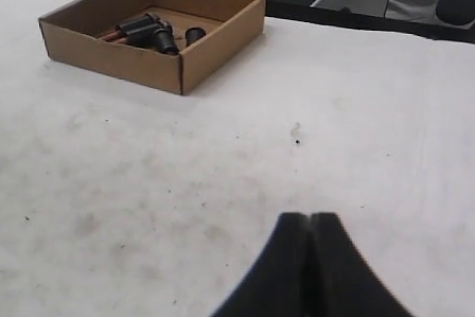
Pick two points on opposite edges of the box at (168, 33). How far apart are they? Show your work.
Real size ≈ 17.7 cm
Edges: (53, 10), (243, 48)
Size in pixels = √((243 - 53)² + (48 - 10)²) = 194 px
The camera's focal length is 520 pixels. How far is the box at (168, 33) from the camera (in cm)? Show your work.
Depth = focal length × real size / size in pixels = 520 × 17.7 / 194 = 47.4 cm
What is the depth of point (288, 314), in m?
0.076
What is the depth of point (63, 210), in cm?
33.2
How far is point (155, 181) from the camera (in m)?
0.358
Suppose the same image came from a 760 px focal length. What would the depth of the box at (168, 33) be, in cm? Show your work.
Depth = focal length × real size / size in pixels = 760 × 17.7 / 194 = 69.3 cm
